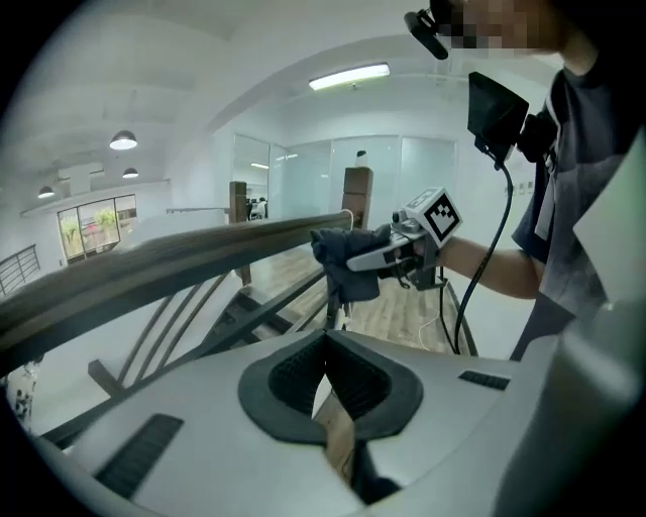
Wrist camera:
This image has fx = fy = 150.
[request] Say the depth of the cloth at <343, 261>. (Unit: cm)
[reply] About 22.5 cm
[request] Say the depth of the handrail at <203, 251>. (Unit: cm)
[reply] About 18.0 cm
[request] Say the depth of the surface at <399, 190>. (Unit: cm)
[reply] About 218.5 cm
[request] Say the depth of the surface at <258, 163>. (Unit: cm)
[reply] About 269.4 cm
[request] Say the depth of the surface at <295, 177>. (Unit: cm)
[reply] About 309.0 cm
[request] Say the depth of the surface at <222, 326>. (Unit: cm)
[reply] About 150.7 cm
